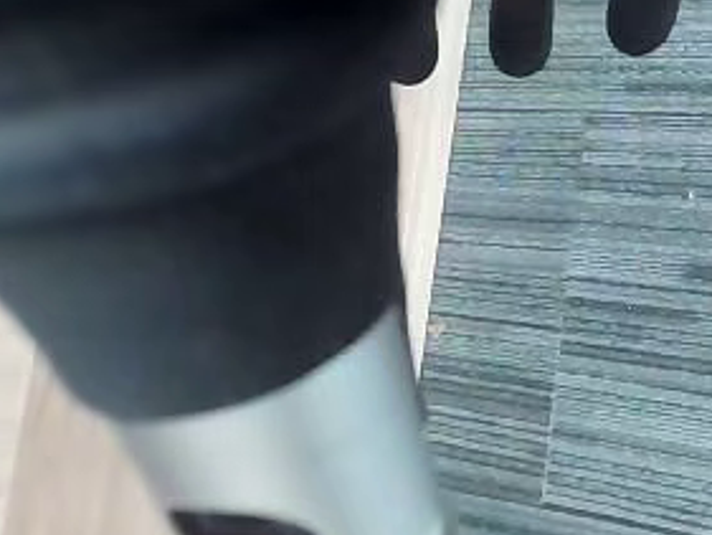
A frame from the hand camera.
1. Point (59, 439) or point (401, 310), farther from camera? Format: JSON
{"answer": "point (59, 439)"}
2. Depth reading at point (670, 204) in millimeters? Format: JSON
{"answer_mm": 570}
3. Is point (424, 120) in excess of 300 millimetres from the lens? Format: JSON
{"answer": true}
4. Point (429, 287) is it farther from camera than point (340, 191)? Format: JSON
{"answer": true}
5. Check whether the distance from the camera to point (649, 138) exceeds 400 millimetres. Format: JSON
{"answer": true}
6. I want to know how far point (401, 310) is from point (649, 138). (Unit: millimeters) Format: JSON
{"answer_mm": 571}
